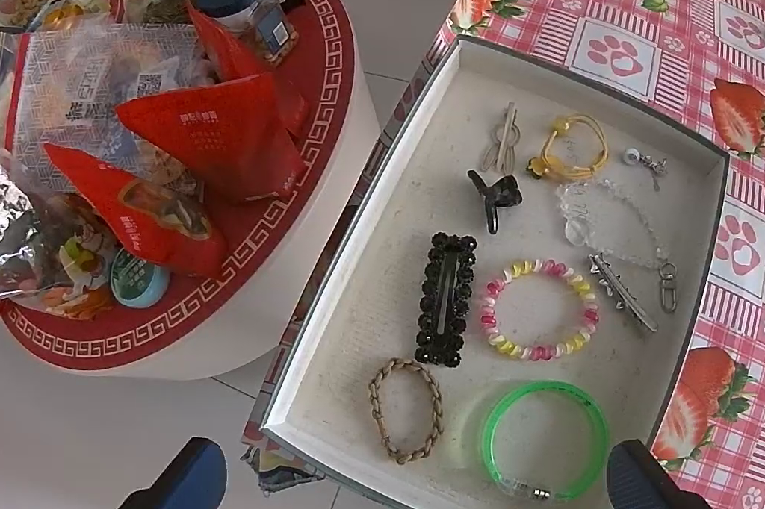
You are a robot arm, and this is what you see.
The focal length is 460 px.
Prompt: I need to know whether the black beaded hair clip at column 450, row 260 is too wide for fingers that open to 6cm. Is it? (Y/N)
Response: N

Prompt: How far should the shallow white tray at column 363, row 316 move left/right, up/down and forward/back, in the camera's frame, to reach where the black beaded hair clip at column 450, row 260 is? Report lengths in centimetres.
Response: Right 5.2cm, up 3.4cm, back 0.7cm

